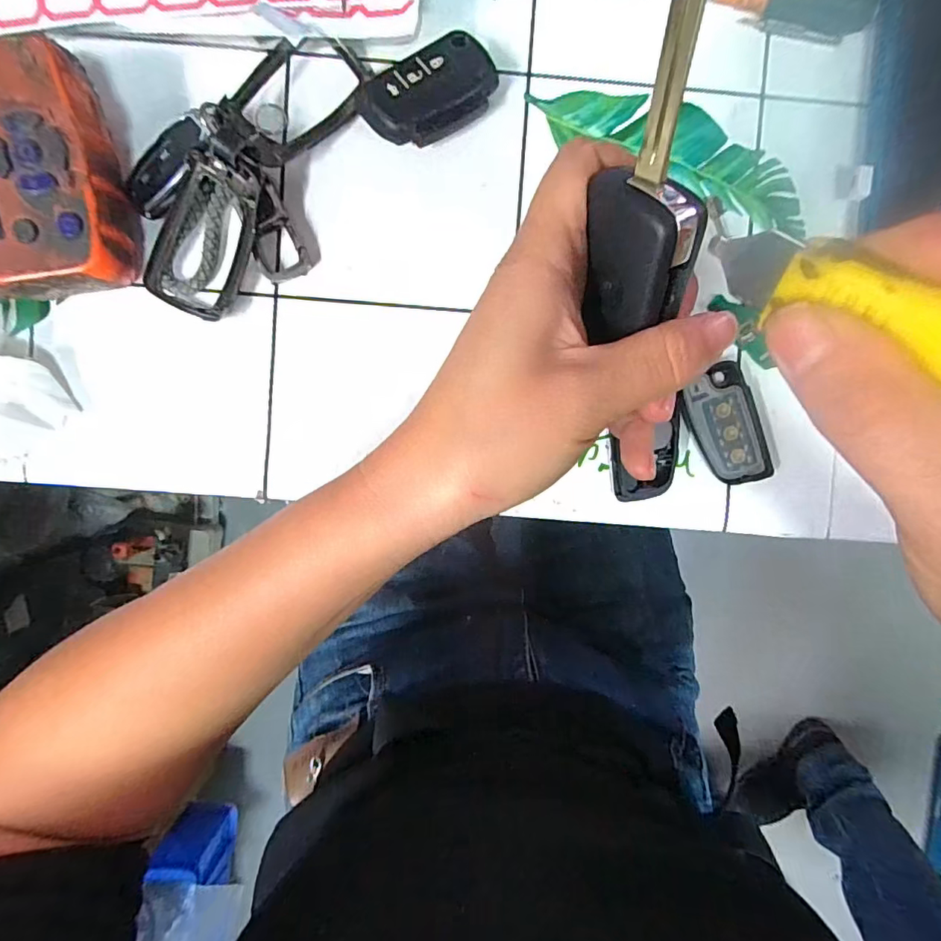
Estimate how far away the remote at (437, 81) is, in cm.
24.7
